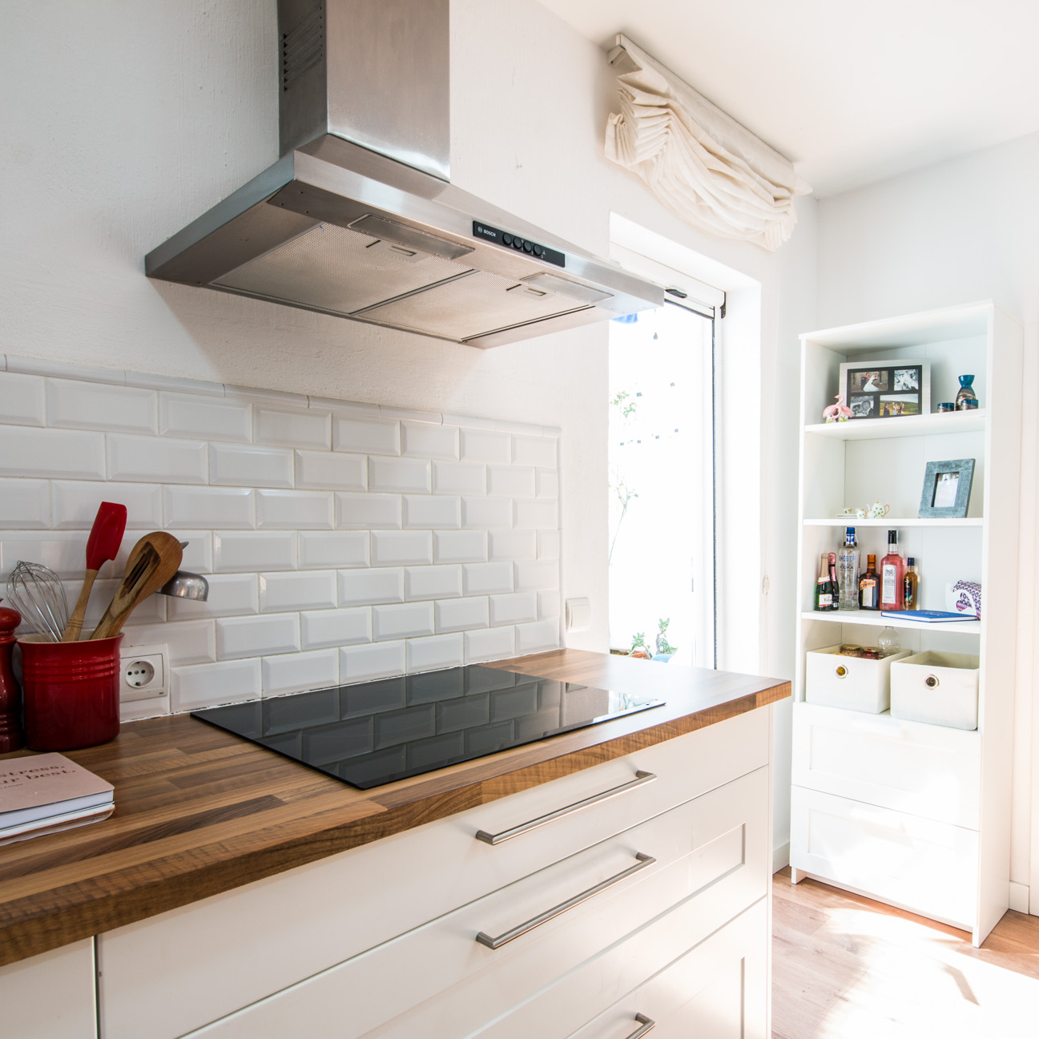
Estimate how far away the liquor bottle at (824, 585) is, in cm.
273.4
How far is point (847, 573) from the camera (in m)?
2.789
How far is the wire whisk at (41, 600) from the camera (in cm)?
111.3
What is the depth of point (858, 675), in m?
2.602
